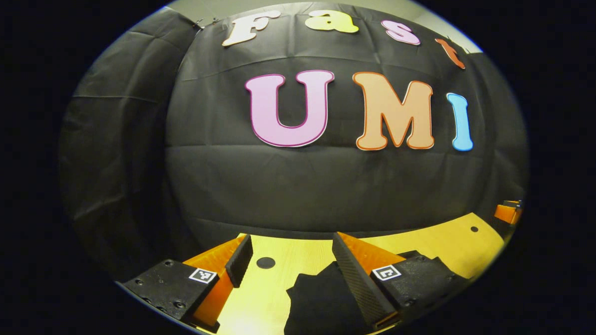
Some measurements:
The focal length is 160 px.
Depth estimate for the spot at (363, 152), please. 45.5 cm.
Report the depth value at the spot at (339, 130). 45.2 cm.
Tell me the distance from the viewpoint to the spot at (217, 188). 51.6 cm.
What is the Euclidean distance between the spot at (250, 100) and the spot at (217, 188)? 37.2 cm.
